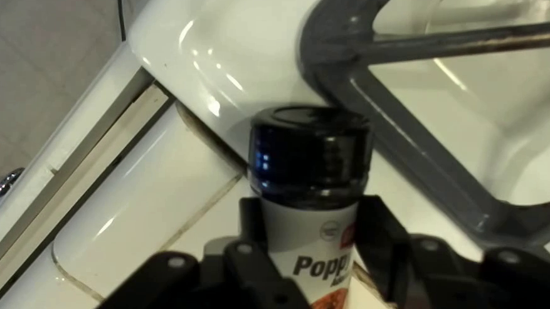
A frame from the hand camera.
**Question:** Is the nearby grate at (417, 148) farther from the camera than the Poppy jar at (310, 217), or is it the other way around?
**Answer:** The nearby grate

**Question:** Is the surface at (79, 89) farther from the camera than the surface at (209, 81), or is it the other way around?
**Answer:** The surface at (79, 89)

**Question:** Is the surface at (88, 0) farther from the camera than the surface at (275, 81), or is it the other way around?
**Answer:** The surface at (88, 0)

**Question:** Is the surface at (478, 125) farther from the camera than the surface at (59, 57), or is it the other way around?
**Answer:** The surface at (59, 57)

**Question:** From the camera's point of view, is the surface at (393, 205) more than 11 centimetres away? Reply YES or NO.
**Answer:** YES

